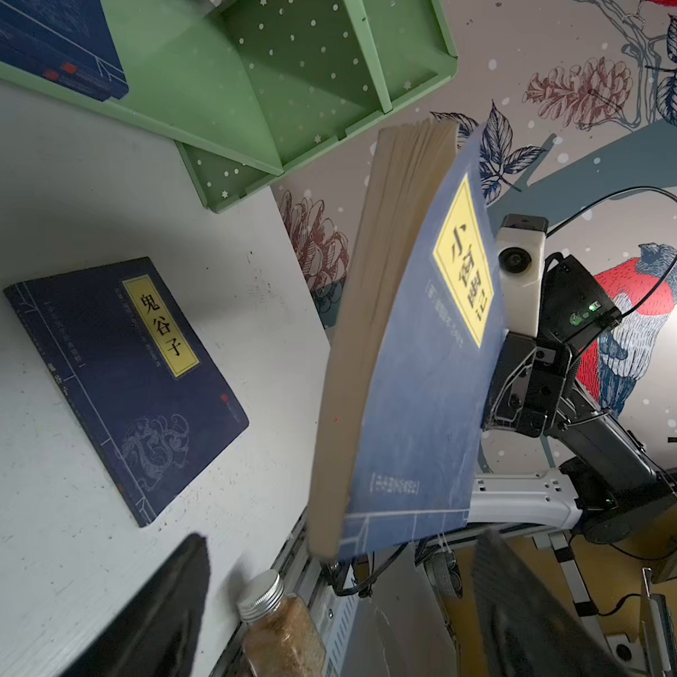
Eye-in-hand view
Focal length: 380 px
Prompt: Can you say whether the gripper must move left to come in line with the yellow label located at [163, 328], which is not moving?
Response: yes

Prompt: Is the spice jar positioned on the right or on the left of the navy book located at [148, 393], as seen in the image?
Response: right

Prompt: which way vertically in the image should the gripper go to back away from the spice jar, down or up?
Response: up

